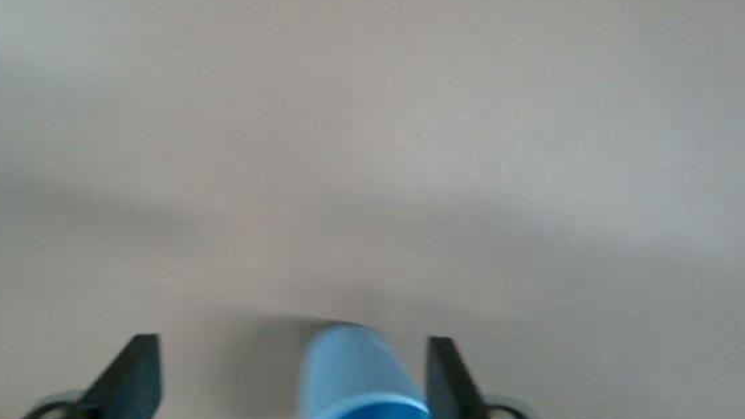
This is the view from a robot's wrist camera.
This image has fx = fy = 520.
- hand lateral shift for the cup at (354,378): right 2.5 cm
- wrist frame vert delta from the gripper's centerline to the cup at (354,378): down 4.3 cm
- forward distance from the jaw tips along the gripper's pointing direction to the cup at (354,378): 8.2 cm
